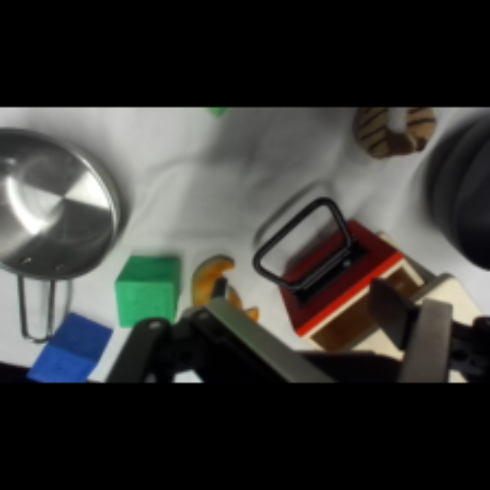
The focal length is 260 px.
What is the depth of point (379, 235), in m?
0.32
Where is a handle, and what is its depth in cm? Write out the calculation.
Position in the image: (311, 276)
Opposite edges: (285, 225), (327, 271)
Apparent size = sqrt((327 - 285)^2 + (271 - 225)^2) = 62 px
Real size: about 6.4 cm
Depth = focal length * real size / apparent size = 260 * 6.4 / 62 = 26.8 cm
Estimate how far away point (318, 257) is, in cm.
31.0
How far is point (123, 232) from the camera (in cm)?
28.8
